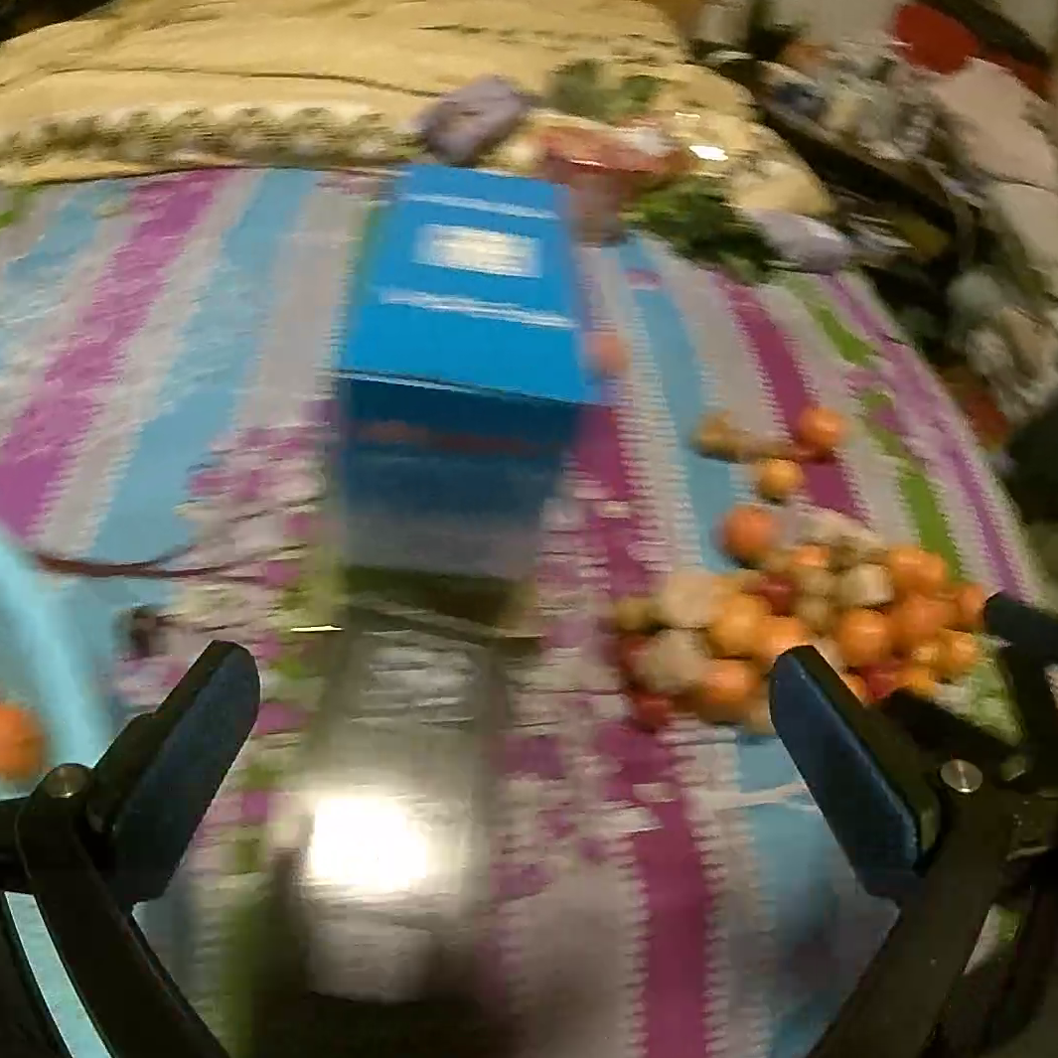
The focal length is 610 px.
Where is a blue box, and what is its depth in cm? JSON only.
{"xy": [463, 384], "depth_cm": 17.6}
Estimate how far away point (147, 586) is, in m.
0.295
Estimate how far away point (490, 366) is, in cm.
18.3
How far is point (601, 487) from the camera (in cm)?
41.3
